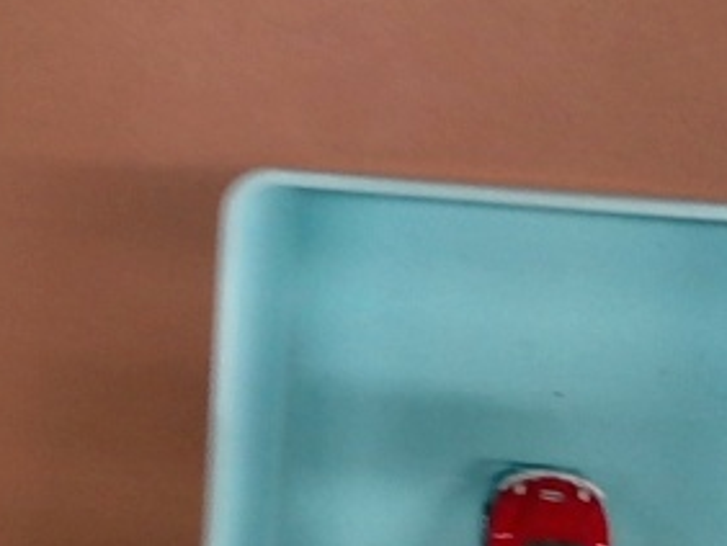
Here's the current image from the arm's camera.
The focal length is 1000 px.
Give me the range from the camera to the surface at <620, 338>.
Roughly 39.1 cm
What depth does the camera see the box @ <326, 472> at?
Roughly 40.6 cm
How far off is the surface at <571, 513> from whoever took this picture?
Roughly 38.0 cm
depth of the surface at <596, 343>
Roughly 39.2 cm
What is the depth value of the surface at <9, 454>?
Roughly 40.8 cm
In this picture, how far from the camera is the surface at <336, 534>?
Roughly 41.1 cm
Depth of the surface at <96, 464> from the viewer?
Roughly 40.8 cm
how far the surface at <336, 534> from the box @ <326, 472>
Roughly 2.7 cm
